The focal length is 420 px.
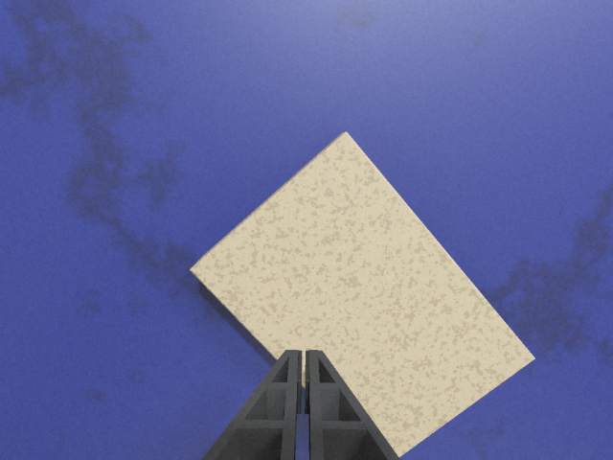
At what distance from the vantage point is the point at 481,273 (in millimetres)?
182

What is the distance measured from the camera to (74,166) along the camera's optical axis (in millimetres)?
174

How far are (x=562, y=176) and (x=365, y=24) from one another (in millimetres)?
102

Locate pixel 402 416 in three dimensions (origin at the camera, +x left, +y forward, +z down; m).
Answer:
(-0.040, 0.173, 0.077)

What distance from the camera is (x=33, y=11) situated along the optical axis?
0.161m

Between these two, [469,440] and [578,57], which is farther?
[469,440]

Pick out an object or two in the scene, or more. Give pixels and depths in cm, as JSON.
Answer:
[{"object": "box", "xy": [364, 295], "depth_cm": 16.2}]

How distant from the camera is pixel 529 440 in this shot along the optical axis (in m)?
0.199

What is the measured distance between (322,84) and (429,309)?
0.098 metres

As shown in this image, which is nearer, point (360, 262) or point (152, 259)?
point (360, 262)

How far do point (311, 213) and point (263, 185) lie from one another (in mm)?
30

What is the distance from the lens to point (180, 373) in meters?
0.193

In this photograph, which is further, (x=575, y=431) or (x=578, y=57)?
(x=575, y=431)

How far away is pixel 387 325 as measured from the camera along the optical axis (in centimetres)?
16.5

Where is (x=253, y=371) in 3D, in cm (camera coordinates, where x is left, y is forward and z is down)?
(2.5, 19.2, 6.5)

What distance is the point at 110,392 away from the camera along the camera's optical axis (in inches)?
7.67

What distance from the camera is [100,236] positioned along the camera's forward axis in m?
0.180

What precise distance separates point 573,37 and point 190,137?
0.513 feet
